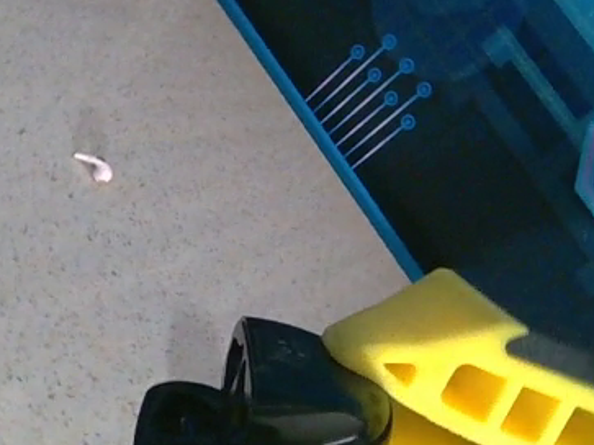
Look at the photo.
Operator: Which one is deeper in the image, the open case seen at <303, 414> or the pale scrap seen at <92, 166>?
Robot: Farther: the pale scrap
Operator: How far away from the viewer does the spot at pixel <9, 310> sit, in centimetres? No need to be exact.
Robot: It's 38 cm away.
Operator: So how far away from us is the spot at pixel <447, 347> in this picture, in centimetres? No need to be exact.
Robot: Looks like 12 cm.
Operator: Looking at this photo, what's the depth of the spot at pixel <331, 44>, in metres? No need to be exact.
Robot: The depth is 0.83 m.
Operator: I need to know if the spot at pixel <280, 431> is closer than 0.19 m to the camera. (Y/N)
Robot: Y
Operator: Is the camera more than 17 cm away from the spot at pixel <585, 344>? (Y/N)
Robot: N
